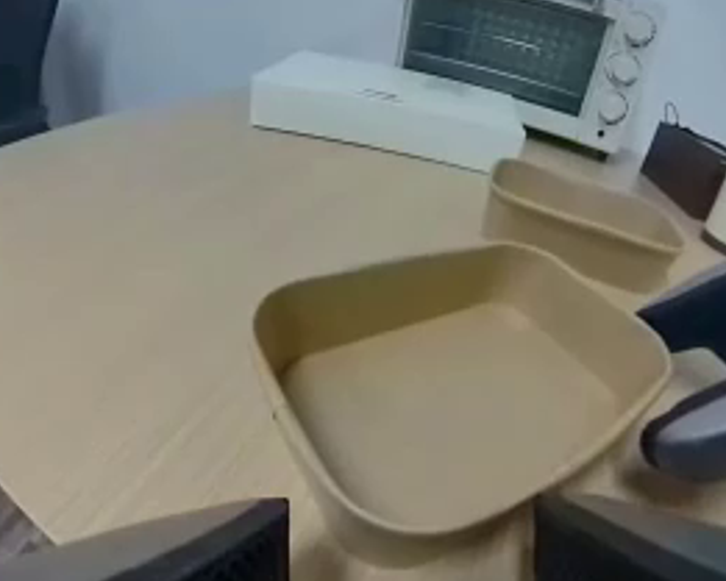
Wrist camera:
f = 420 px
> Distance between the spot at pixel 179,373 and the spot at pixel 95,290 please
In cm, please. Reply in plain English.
Straight-line distance, the spot at pixel 179,373 to the spot at pixel 95,290: 8.8 centimeters.
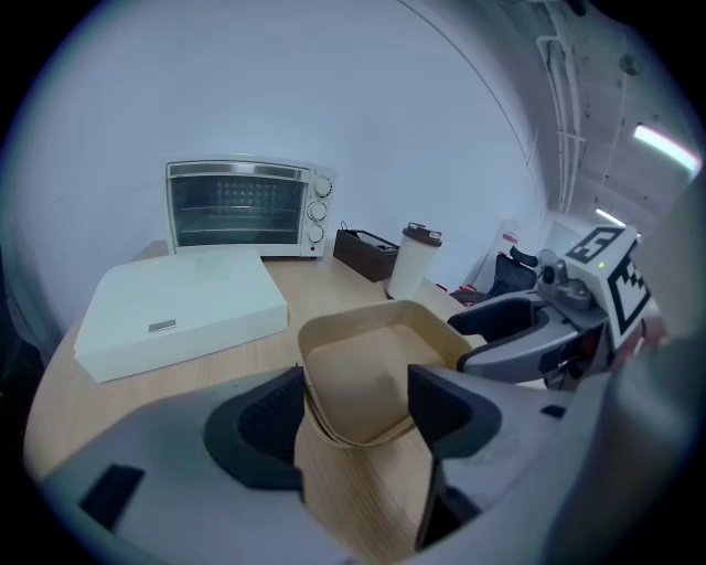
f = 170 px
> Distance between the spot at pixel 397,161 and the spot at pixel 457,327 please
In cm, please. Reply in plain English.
Straight-line distance, the spot at pixel 397,161 to the spot at pixel 457,327: 81.1 centimeters.
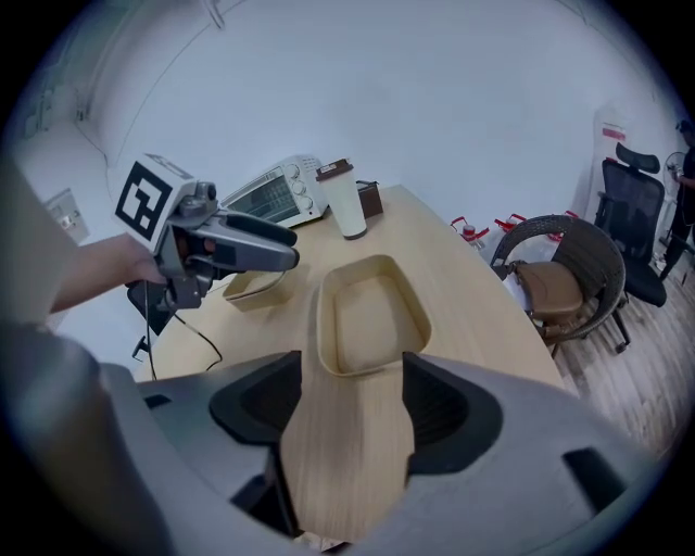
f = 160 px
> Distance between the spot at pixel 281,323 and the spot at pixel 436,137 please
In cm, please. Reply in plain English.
Straight-line distance, the spot at pixel 281,323 to the spot at pixel 436,137: 94.2 centimeters.
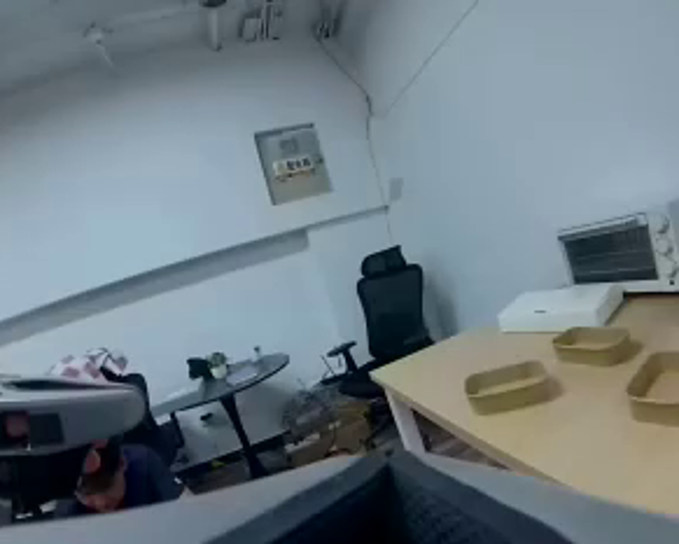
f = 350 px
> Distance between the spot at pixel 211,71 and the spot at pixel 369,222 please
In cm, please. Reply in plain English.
Straight-line distance, the spot at pixel 211,71 to the spot at pixel 369,222: 169.5 centimeters.
